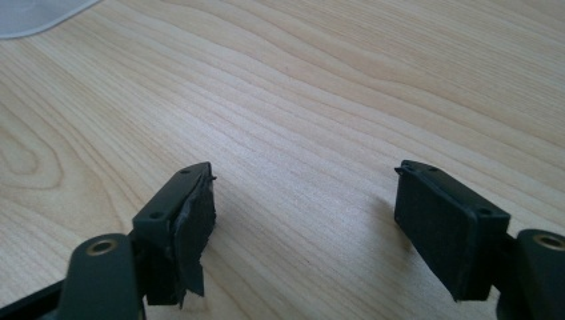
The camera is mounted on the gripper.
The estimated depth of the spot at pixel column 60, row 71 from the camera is 147 mm.
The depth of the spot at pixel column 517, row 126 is 130 mm.
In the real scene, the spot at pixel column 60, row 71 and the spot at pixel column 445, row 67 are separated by 197 mm, point to point.
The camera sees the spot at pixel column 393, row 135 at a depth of 128 mm.
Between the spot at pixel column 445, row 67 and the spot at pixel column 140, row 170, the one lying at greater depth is the spot at pixel column 445, row 67.
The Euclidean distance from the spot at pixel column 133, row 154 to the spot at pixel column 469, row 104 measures 154 mm.
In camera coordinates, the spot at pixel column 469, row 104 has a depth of 136 mm.
